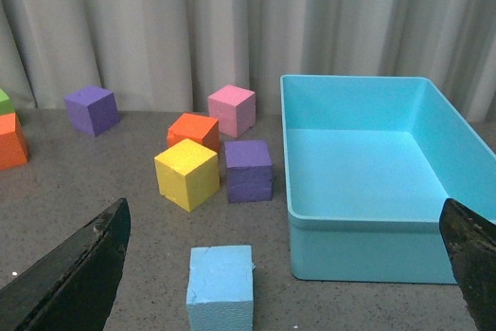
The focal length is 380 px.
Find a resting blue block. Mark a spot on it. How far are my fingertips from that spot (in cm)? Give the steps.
Where the fingertips would meet: pixel (276, 208), depth ≈ 10.0 cm
Resting blue block: pixel (220, 289), depth ≈ 32.6 cm
Ahead = object depth − fingertip depth = 32.6 − 10.0 = 22.6 cm
Right of the fingertips ≈ -3.1 cm
Down from the fingertips ≈ 12.1 cm
Total distance = √(ahead² + right² + down²) = √(22.6² + (-3.1)² + 12.1²) = 25.8 cm
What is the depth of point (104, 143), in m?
0.632
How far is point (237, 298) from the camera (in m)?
0.319
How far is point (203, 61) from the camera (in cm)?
70.7
